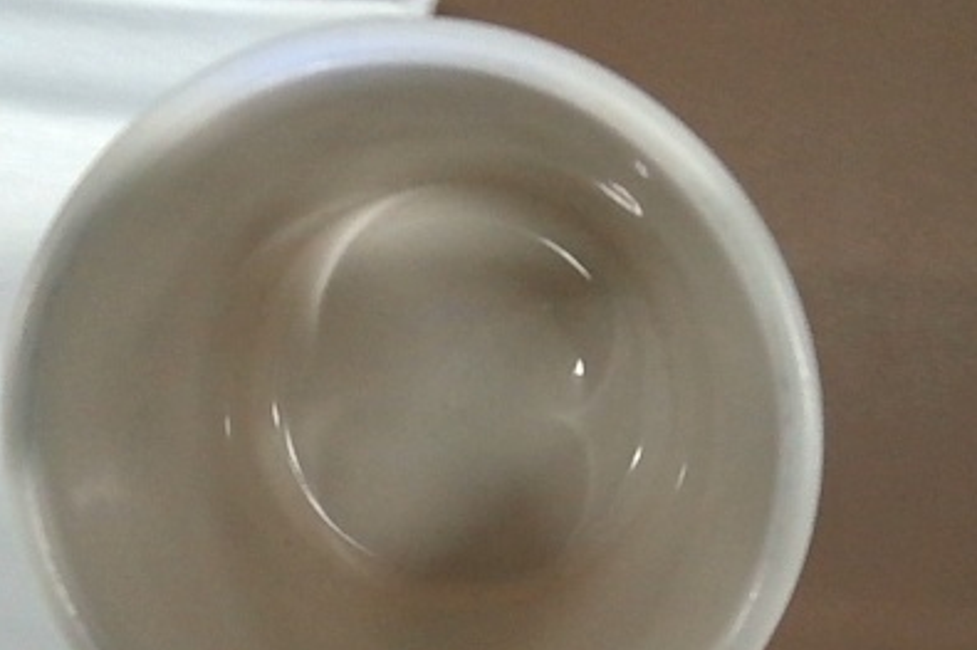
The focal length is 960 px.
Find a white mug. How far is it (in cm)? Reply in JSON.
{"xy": [414, 416], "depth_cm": 19.3}
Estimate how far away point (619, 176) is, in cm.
13.3
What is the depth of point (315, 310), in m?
0.189
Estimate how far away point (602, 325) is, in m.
0.186
